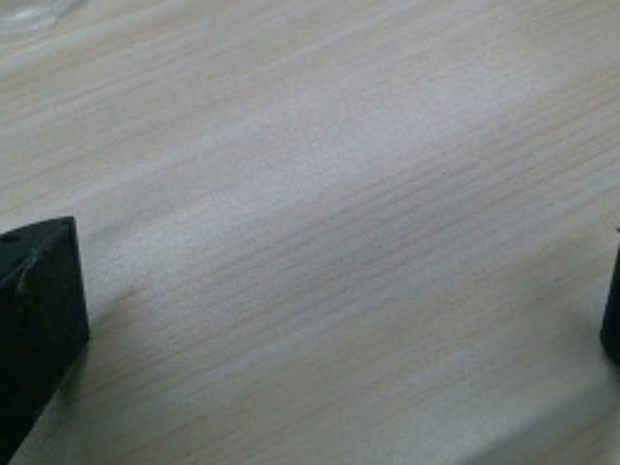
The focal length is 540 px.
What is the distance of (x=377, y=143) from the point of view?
4.49 inches

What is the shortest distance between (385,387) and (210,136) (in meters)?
0.06

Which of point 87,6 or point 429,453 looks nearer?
point 429,453

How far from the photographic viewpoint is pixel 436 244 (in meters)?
0.10

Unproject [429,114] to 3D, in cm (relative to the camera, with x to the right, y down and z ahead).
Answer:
(2.6, -2.6, 11.7)

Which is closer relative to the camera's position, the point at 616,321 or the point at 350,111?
the point at 616,321

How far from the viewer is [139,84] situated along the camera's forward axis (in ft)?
0.39

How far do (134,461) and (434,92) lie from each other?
9.5cm

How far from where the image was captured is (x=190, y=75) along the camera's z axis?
12.1cm

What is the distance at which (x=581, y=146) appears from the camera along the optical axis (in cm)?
11.5

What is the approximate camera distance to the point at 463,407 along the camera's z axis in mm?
93

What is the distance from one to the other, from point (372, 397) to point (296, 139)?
54mm

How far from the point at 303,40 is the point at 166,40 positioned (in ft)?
0.11

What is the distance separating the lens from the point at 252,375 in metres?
0.09

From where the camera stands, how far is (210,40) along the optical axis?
125mm

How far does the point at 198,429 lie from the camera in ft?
0.30

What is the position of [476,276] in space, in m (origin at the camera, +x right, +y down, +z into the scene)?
(0.031, 0.008, 0.102)

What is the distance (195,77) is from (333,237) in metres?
0.05

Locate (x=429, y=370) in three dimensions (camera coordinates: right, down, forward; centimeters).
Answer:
(2.1, 2.4, 9.5)

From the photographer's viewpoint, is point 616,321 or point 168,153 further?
point 168,153

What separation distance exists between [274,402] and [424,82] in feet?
0.25
